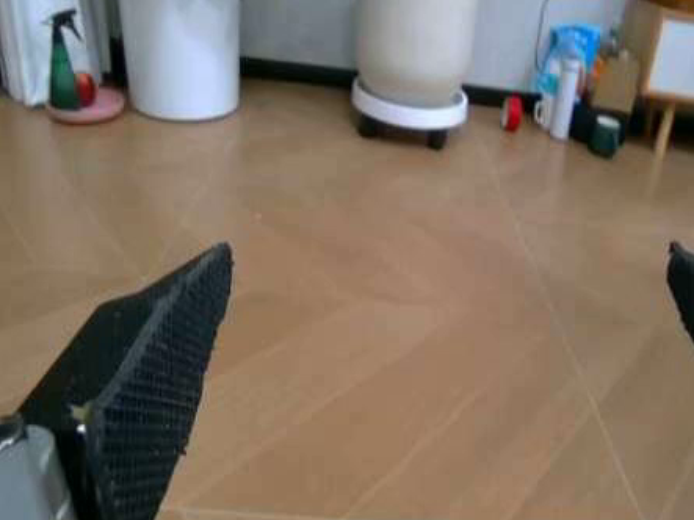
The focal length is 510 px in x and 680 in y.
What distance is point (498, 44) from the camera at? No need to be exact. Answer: about 78 inches
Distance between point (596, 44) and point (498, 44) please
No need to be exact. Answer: about 14 inches
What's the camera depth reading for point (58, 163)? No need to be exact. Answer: about 54 inches
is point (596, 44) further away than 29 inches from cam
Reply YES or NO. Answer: YES
